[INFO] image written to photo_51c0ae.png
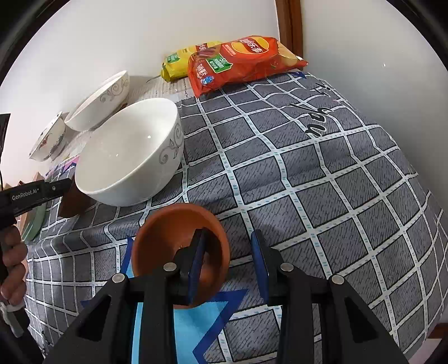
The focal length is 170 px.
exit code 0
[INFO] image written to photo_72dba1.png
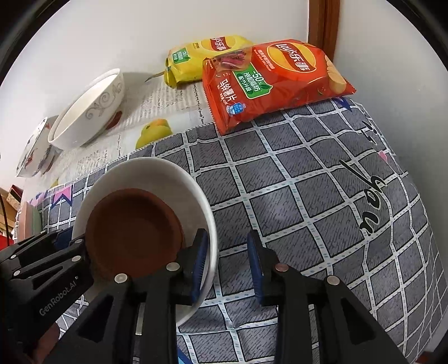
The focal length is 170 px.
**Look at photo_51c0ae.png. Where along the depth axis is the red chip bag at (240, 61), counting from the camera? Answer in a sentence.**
The range from the camera to the red chip bag at (240, 61) is 0.207 meters.

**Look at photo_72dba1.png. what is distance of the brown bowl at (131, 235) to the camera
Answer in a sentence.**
Measured from the camera, the brown bowl at (131, 235) is 0.108 meters away.

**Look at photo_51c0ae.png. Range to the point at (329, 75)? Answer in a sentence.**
The point at (329, 75) lies at roughly 0.315 meters from the camera.

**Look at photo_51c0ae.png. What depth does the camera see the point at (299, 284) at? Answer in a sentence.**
The distance from the camera to the point at (299, 284) is 0.063 meters.

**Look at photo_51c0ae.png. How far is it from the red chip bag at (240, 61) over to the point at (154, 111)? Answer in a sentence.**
The estimated distance from the point at (154, 111) to the red chip bag at (240, 61) is 0.154 meters.

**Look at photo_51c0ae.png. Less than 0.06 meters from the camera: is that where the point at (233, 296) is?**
Nope

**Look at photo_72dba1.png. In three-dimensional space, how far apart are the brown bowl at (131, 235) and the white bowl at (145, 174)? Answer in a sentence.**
From the brown bowl at (131, 235) to the white bowl at (145, 174) it is 0.047 meters.

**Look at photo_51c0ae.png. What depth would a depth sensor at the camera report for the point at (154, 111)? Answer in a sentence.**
In camera coordinates, the point at (154, 111) has a depth of 0.162 meters.

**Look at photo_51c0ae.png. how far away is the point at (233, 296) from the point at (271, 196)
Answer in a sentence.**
The estimated distance from the point at (233, 296) to the point at (271, 196) is 0.082 meters.

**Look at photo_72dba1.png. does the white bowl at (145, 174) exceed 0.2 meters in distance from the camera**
Nope

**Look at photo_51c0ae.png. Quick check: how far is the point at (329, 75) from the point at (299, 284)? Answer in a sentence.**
The point at (329, 75) and the point at (299, 284) are 0.483 meters apart.

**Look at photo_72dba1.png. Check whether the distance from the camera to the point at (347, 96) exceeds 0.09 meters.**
Yep

